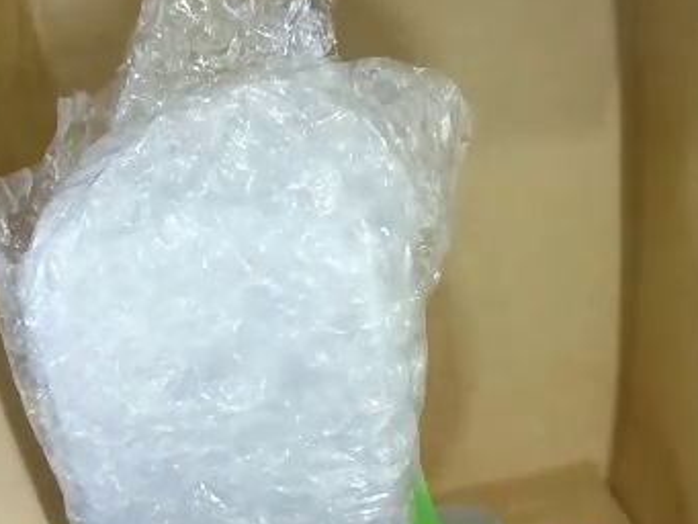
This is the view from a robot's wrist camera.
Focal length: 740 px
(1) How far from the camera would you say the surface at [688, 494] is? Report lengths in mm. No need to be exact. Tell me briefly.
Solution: Somewhere near 218 millimetres.
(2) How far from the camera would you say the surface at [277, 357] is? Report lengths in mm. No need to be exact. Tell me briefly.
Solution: Somewhere near 92 millimetres.
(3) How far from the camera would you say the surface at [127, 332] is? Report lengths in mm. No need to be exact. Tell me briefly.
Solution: Somewhere near 89 millimetres.
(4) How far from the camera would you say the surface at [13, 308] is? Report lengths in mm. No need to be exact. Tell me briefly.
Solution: Somewhere near 93 millimetres.
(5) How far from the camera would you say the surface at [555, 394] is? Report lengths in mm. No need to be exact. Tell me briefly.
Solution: Somewhere near 266 millimetres.
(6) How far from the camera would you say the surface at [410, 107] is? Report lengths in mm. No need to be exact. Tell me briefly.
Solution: Somewhere near 101 millimetres.
